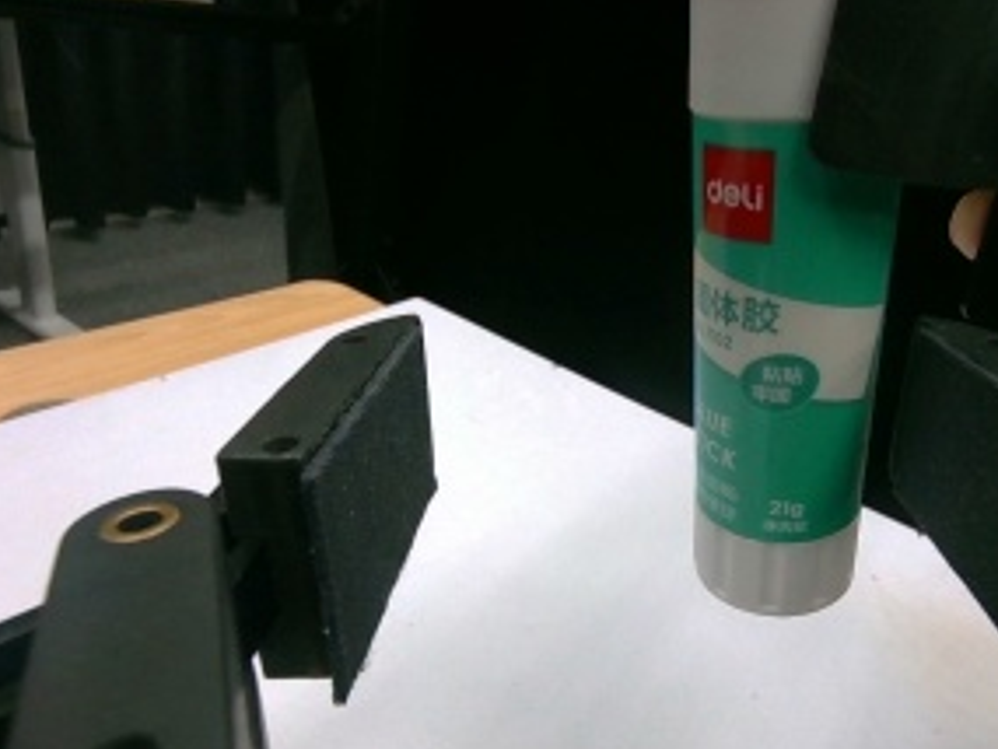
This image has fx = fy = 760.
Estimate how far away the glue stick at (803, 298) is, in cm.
9.2
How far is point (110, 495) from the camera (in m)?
0.318
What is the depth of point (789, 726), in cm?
28.8
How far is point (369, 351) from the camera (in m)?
0.098
